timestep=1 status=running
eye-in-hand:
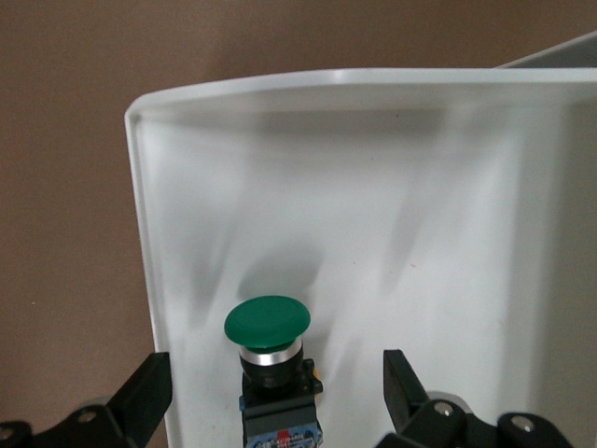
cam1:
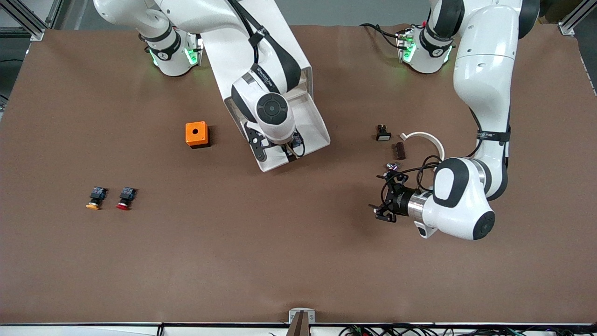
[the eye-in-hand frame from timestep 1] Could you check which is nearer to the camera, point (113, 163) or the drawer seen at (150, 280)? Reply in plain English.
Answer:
Point (113, 163) and the drawer seen at (150, 280) differ in depth, and the closer of them is the drawer seen at (150, 280).
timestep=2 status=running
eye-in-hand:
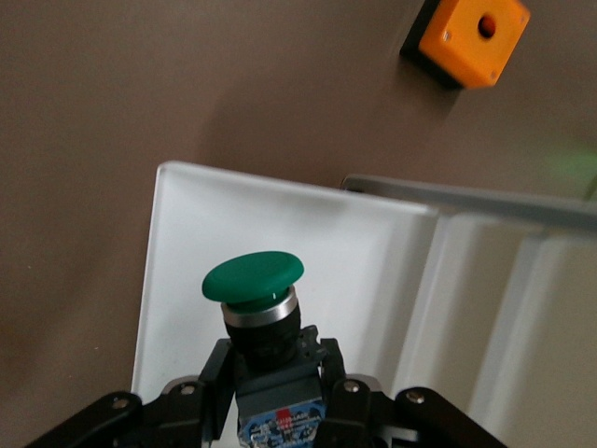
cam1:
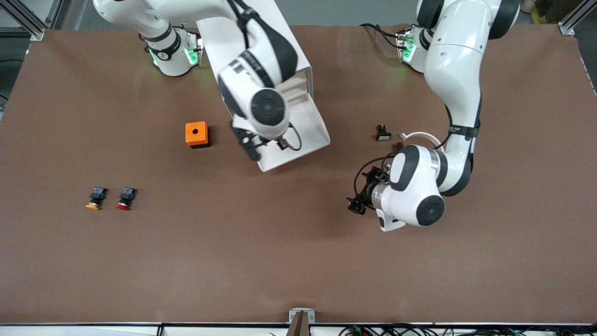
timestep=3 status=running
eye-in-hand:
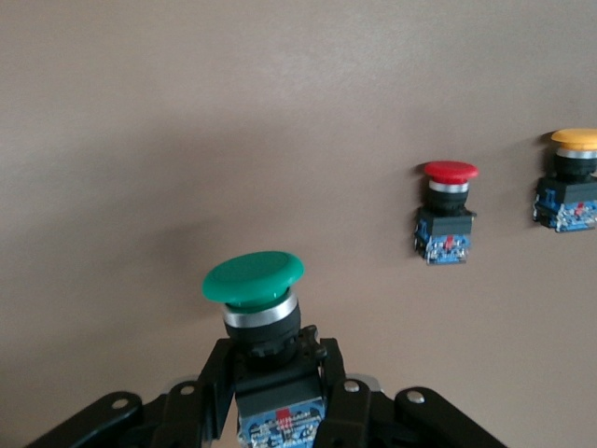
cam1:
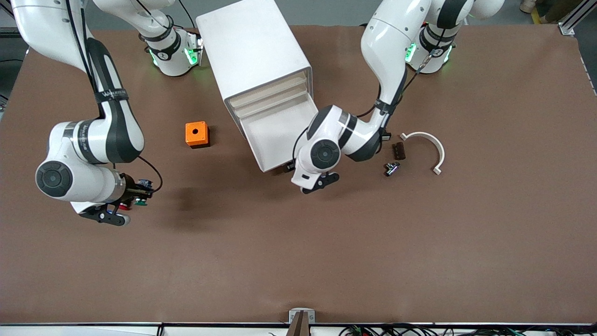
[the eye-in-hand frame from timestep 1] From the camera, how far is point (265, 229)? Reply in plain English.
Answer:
The range from the camera to point (265, 229) is 17.5 centimetres.
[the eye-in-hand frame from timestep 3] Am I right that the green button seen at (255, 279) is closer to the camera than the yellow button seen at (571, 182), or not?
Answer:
Yes
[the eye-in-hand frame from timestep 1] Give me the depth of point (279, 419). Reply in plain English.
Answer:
The distance from the camera to point (279, 419) comes out to 16.1 centimetres.
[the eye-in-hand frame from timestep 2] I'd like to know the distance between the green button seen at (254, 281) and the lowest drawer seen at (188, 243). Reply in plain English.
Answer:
Between the green button seen at (254, 281) and the lowest drawer seen at (188, 243), the distance is 15.2 centimetres.
